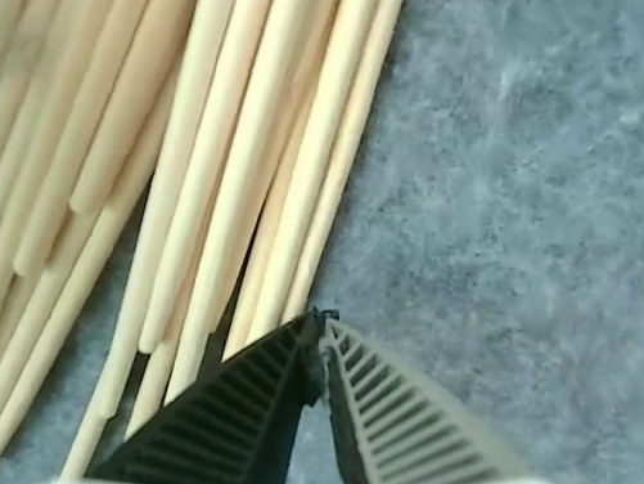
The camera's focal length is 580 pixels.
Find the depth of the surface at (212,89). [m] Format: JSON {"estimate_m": 0.109}
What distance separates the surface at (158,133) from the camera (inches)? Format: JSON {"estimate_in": 4.6}
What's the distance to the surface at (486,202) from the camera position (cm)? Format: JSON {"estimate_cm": 11.8}
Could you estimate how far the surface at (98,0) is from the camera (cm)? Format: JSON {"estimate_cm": 10.6}
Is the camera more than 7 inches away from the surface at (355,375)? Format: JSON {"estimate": false}
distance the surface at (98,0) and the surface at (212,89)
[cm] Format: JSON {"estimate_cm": 2.5}
